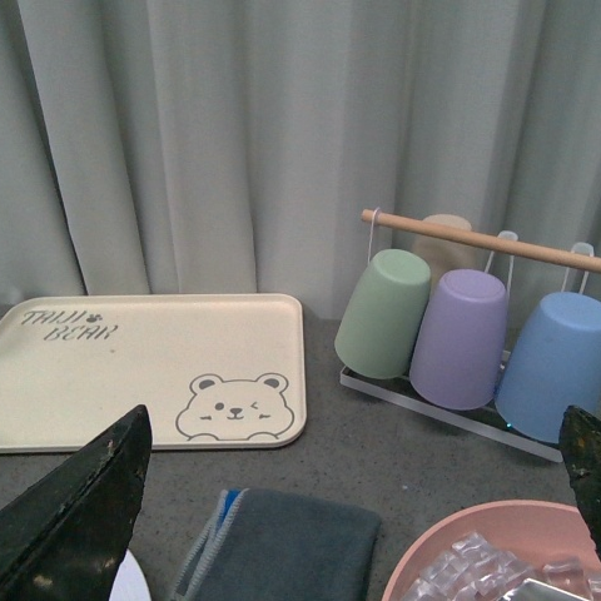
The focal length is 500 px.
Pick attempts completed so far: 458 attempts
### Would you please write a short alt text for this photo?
A robot gripper's view of a dark speckled tabletop with a cream tray, a rack of pastel cups, a folded cloth and a pink bowl.

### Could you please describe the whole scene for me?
Several household items are laid out on a dark grey surface in front of a pale grey curtain. A cream tray is on the left, upside-down cups hang on a rack on the right, and a folded dark cloth lies near the front beside a pink bowl holding clear, ice-like pieces. Dark gripper fingers show at the left and right edges.

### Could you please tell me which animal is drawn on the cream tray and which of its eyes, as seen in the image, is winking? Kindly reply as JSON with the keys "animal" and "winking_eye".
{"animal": "bear", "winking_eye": "right"}

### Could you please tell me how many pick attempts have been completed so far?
So far, 458 pick attempts have been completed.

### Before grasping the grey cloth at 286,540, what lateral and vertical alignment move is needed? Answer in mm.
22 mm to the left / 260 mm down

